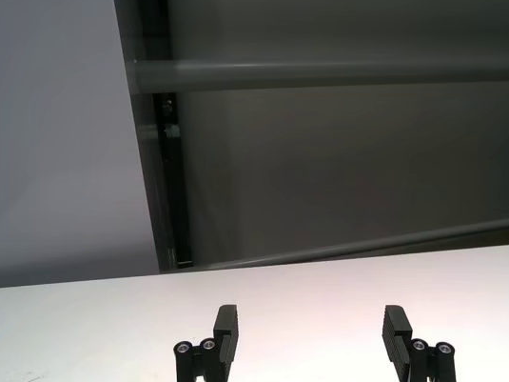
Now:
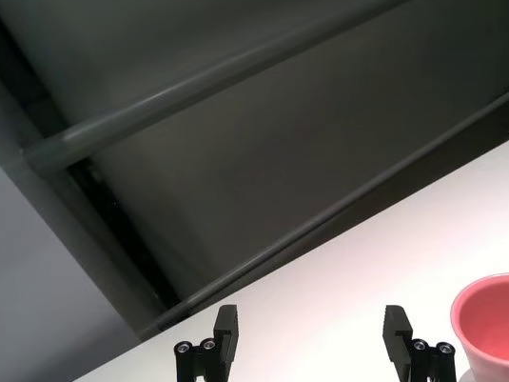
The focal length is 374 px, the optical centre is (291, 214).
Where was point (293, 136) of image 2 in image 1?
[362, 162]
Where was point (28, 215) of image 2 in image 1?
[123, 111]
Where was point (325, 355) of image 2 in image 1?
[349, 348]
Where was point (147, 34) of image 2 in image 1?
[276, 17]
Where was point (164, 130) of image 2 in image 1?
[252, 105]
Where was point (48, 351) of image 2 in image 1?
[78, 244]
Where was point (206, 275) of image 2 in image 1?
[228, 255]
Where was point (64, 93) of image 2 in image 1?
[183, 37]
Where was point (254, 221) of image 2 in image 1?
[293, 224]
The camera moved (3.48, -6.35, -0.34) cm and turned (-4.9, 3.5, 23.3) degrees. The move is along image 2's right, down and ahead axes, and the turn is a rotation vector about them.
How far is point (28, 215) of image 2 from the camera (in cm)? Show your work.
Match in image 1: (123, 111)
Lens distortion: small
Corrected for the turn = (123, 111) rotated by (4.9, -3.5, -23.3) degrees = (56, 157)
Disparity in y = 157 - 215 = -58 px
Pixels from centre = 157 - 214 = -57 px
Depth = (focal length * move down - pixels from centre * move ahead) / disparity = (374 * (-6.35) - (-57) * (-0.34)) / (-58) = (-2374.9 - 19.38) / (-58) = -2394.28 / (-58) = 41.3 cm
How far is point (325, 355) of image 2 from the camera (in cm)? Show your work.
Match in image 1: (349, 348)
Lens distortion: small
Corrected for the turn = (349, 348) rotated by (4.9, -3.5, -23.3) degrees = (366, 285)
Disparity in y = 285 - 355 = -70 px
Pixels from centre = 285 - 214 = 71 px
Depth = (focal length * move down - pixels from centre * move ahead) / disparity = (374 * (-6.35) - 71 * (-0.34)) / (-70) = (-2374.9 - (-24.14)) / (-70) = -2350.76 / (-70) = 33.6 cm
